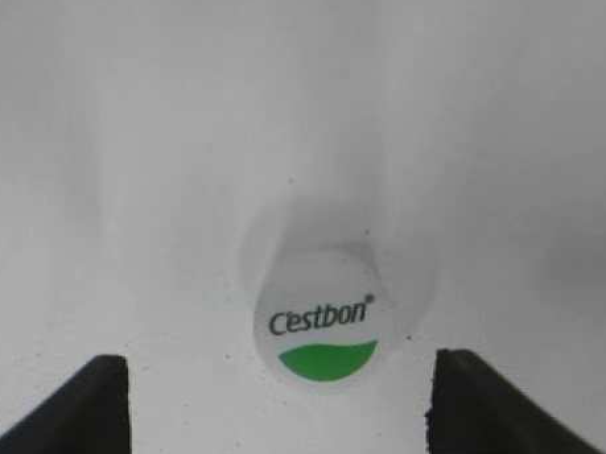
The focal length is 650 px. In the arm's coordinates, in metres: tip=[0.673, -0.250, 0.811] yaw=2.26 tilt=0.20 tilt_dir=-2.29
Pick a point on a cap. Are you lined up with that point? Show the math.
Cap: at (321, 312)
Spot straight below the gripper: (284, 381)
Gap right in the picture ≈ 0.007 m
Gap up in the picture ≈ 0.015 m
Picture right, in the arm's axes = (cos(yaw), sin(yaw)) = (cos(2.26), sin(2.26)) = (-0.636, 0.772)
Picture up, in the arm's axes = (-sin(yaw), cos(yaw)) = (-0.772, -0.636)
Move = gap right × picture right + gap up × picture up = 0.007 × (-0.636, 0.772) + 0.015 × (-0.772, -0.636) = (-0.016, -0.004) m
Target = tip + move = (0.673, -0.250) + (-0.016, -0.004) = (0.657, -0.254) m
Distance to move = √((-0.016)² + (-0.004)²) = 0.016 m
Lined up (within 0.02 m)? 0.016 < 0.02, so yes
